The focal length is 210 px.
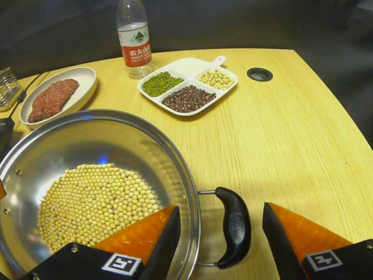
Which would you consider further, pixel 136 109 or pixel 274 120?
pixel 136 109

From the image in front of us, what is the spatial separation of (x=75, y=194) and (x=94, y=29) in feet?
1.571

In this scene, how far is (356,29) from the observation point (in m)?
0.332

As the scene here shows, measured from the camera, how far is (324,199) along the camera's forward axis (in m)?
0.194

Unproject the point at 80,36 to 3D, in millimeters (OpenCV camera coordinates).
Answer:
(-317, -321, 452)

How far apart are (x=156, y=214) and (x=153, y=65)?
0.420 m

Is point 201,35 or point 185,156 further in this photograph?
point 201,35

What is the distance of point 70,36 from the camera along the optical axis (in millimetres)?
448

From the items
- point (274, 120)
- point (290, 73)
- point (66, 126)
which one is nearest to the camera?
point (66, 126)

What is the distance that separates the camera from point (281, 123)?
28.6 cm

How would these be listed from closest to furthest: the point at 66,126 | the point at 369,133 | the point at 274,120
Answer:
1. the point at 66,126
2. the point at 274,120
3. the point at 369,133

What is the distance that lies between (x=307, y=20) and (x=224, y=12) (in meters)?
0.225

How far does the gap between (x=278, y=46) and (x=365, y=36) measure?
0.290 m

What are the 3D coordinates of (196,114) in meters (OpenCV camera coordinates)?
(0.015, -0.046, 0.321)

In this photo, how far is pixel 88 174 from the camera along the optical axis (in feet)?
0.817

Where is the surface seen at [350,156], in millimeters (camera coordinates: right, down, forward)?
(237, 32, 224)

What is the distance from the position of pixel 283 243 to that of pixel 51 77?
578 mm

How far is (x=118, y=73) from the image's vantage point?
1.474ft

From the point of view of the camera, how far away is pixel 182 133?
0.299m

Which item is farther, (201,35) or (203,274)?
(201,35)

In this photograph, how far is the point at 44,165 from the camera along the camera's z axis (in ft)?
0.792

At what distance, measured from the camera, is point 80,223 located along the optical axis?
202 mm

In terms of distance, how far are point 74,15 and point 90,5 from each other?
6.0 cm
